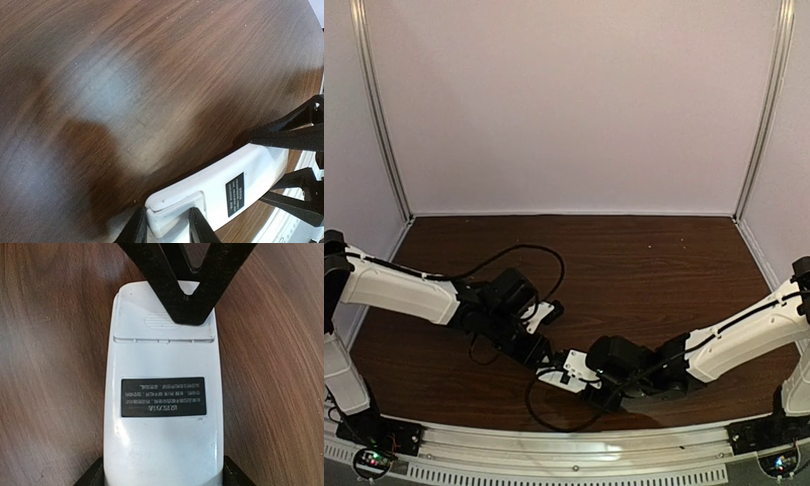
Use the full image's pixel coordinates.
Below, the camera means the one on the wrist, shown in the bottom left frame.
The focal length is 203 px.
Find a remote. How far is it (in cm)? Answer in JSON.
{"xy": [163, 451], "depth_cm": 7.8}
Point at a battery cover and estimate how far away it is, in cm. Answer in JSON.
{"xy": [135, 319], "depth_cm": 9.2}
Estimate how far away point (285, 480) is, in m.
0.110
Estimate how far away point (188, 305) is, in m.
0.085
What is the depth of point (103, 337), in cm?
11.1
